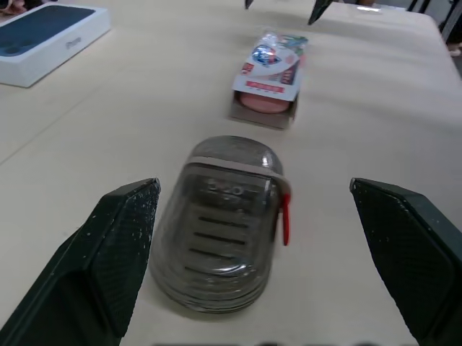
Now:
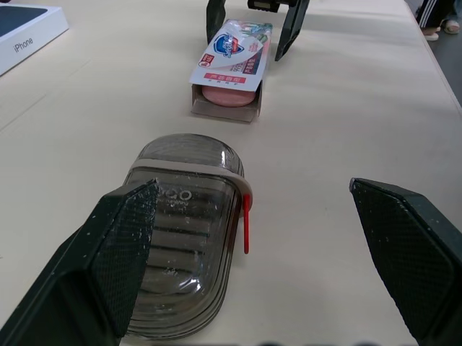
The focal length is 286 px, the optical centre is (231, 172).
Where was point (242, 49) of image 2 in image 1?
[279, 60]
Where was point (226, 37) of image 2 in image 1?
[264, 47]
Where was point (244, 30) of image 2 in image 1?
[281, 42]
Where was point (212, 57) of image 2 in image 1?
[252, 66]
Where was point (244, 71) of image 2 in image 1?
[282, 81]
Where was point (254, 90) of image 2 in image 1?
[291, 100]
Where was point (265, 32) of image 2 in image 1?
[300, 46]
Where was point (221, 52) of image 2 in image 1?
[260, 61]
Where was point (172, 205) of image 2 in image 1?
[226, 198]
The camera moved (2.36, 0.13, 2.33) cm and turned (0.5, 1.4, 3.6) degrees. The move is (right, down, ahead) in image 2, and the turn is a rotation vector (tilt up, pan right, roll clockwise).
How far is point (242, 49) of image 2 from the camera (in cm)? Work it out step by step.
Same point in image 1: (279, 60)
Lens distortion: small
With the camera's turn undone = (279, 60) rotated by (-0.5, -1.4, -3.6) degrees = (265, 61)
Shift in x = 265 - 242 = 23 px
Pixels from centre = 265 - 231 = 34 px
Depth = (focal length * move right - pixels from centre * move ahead) / shift = (286 * 2.36 - 34 * 2.33) / 23 = (674.96 - 79.22) / 23 = 595.74 / 23 = 25.9 cm
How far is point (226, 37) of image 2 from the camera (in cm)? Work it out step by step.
Same point in image 1: (264, 47)
Lens distortion: small
With the camera's turn undone = (264, 47) rotated by (-0.5, -1.4, -3.6) degrees = (249, 49)
Shift in x = 249 - 226 = 23 px
Pixels from centre = 249 - 231 = 18 px
Depth = (focal length * move right - pixels from centre * move ahead) / shift = (286 * 2.36 - 18 * 2.33) / 23 = (674.96 - 41.94) / 23 = 633.02 / 23 = 27.5 cm
